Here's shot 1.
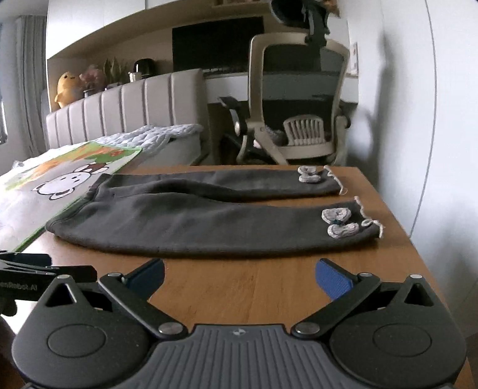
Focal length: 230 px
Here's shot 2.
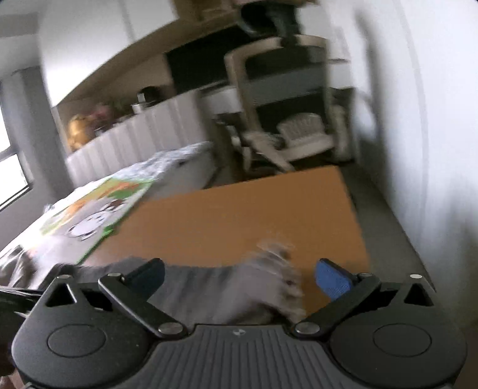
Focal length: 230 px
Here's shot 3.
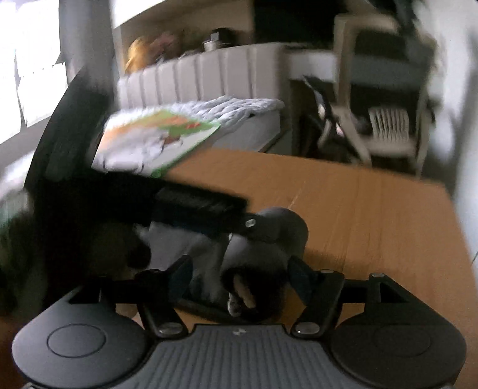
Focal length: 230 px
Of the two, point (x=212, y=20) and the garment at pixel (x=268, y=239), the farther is point (x=212, y=20).
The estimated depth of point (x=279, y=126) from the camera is one thousand one hundred seventy-nine millimetres.
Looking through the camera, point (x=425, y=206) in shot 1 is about five hundred ninety-three millimetres away.
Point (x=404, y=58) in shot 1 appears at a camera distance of five hundred eighty-seven millimetres.
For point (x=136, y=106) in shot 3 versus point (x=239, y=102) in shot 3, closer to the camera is point (x=239, y=102) in shot 3.
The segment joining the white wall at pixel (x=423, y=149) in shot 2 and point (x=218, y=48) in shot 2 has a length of one thousand four hundred ninety-two millimetres.
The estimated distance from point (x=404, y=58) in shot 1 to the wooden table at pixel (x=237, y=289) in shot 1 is nine hundred forty-six millimetres.
